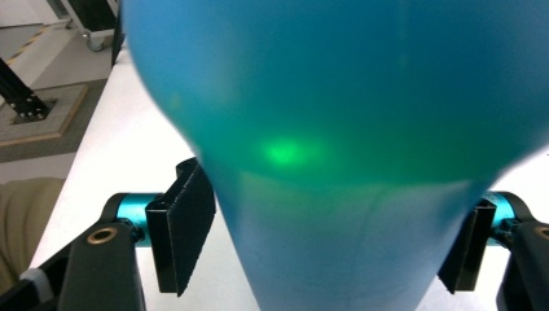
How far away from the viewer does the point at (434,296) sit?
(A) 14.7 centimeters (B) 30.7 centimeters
A
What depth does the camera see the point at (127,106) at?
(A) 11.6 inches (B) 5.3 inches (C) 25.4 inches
A
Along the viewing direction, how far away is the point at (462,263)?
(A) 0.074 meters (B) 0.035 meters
A
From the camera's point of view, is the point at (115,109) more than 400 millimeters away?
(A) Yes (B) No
B
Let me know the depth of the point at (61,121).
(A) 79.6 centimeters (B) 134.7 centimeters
B
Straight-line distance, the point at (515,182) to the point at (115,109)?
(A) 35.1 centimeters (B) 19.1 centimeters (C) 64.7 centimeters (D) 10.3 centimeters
A
